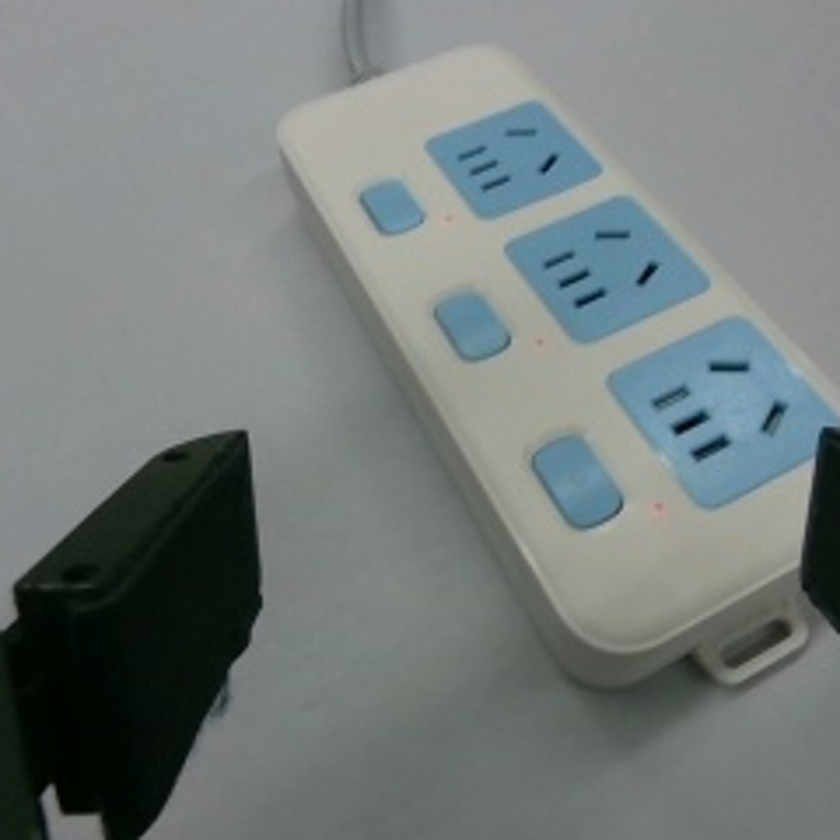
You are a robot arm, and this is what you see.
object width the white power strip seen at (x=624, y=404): 7.1 centimeters
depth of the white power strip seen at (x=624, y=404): 14.8 centimeters
